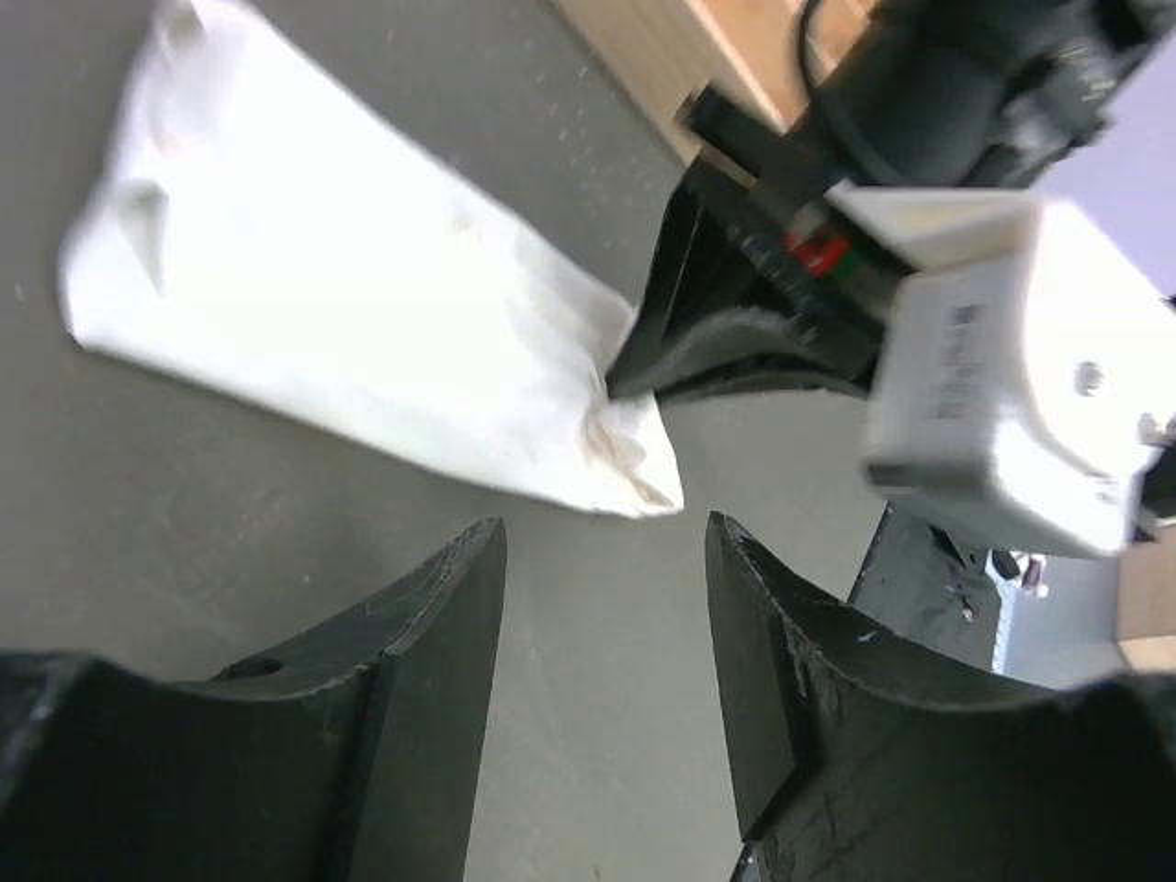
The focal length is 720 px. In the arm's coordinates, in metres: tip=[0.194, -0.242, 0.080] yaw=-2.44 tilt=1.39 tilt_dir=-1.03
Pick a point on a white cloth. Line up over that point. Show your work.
White cloth: pixel (331, 313)
Spot straight below the gripper: (437, 598)
Error right in the picture ≈ -0.044 m
Error up in the picture ≈ 0.072 m
Picture right, in the arm's axes = (cos(yaw), sin(yaw)) = (cos(-2.44), sin(-2.44)) = (-0.764, -0.645)
Picture up, in the arm's axes = (-sin(yaw), cos(yaw)) = (0.645, -0.764)
Move = error right × picture right + error up × picture up = -0.044 × (-0.764, -0.645) + 0.072 × (0.645, -0.764) = (0.080, -0.027) m
Goal = tip + move = (0.194, -0.242) + (0.080, -0.027) = (0.274, -0.269) m
Length of the move = √(0.080² + (-0.027)²) = 0.084 m
Already lined up (within 0.02 m)? 0.084 ≥ 0.02, so no
